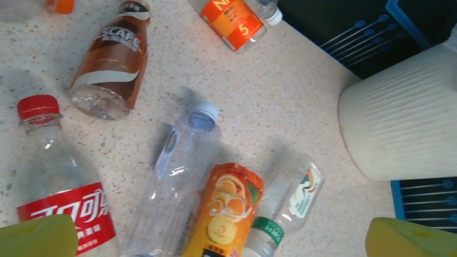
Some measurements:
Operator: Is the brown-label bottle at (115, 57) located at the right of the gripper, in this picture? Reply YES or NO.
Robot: NO
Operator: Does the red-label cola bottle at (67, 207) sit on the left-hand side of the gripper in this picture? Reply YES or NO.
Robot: YES
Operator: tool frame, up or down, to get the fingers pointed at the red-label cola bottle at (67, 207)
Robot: down
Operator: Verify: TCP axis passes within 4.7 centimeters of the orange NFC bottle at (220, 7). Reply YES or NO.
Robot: YES
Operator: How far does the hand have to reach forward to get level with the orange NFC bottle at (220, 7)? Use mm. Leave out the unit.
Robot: 359
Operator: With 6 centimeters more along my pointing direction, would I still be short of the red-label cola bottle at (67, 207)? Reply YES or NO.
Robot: YES
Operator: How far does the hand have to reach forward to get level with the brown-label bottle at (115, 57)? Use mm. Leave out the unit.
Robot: 193
